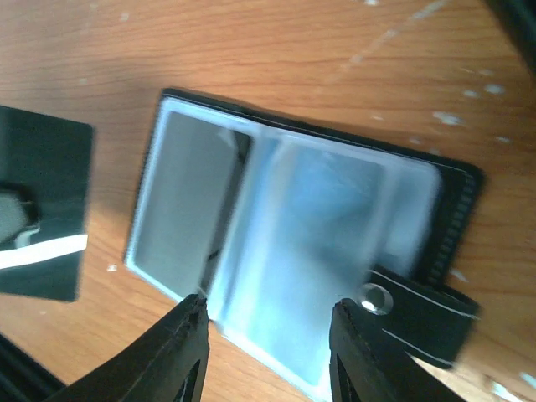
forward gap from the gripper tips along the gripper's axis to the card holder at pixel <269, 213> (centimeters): 4.6
